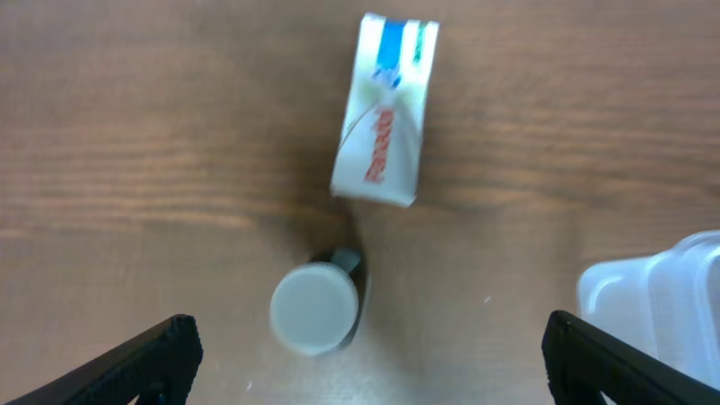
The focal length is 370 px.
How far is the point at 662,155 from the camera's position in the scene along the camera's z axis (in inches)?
9.67

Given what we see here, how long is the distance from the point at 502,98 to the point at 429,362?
0.186 meters

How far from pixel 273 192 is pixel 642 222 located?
24.6 cm

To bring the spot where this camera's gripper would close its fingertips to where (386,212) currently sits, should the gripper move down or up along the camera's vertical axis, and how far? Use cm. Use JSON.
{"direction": "up", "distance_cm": 2.8}

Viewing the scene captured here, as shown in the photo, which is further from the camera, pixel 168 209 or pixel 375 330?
pixel 168 209

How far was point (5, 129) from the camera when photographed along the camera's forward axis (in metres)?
0.272

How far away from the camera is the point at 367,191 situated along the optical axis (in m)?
0.220

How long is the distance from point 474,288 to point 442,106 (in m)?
0.127

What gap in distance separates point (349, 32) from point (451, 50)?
3.07 inches

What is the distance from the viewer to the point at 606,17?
26.9 cm

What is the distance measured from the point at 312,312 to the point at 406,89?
15.9 centimetres

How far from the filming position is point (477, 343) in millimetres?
226

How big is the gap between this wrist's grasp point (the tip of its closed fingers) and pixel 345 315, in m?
0.031

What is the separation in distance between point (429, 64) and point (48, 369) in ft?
1.033

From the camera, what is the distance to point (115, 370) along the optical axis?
0.066 metres

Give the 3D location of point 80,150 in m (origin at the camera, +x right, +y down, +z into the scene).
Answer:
(-0.208, -0.039, 0.266)

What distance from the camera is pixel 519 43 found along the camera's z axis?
10.55 inches

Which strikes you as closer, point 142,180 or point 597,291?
point 597,291

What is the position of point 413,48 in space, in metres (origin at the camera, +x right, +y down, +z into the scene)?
(0.033, -0.101, 0.238)

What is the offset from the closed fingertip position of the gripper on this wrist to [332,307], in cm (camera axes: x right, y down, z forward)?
(-1.0, 0.2, 3.1)

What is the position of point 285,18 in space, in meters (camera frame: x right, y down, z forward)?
(-0.060, -0.143, 0.281)

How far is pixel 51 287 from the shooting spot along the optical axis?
0.245 m

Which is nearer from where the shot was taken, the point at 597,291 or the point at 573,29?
the point at 597,291

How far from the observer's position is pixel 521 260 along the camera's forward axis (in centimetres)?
23.6

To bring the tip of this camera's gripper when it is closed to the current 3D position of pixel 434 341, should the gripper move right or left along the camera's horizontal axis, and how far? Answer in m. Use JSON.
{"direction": "right", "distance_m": 0.046}
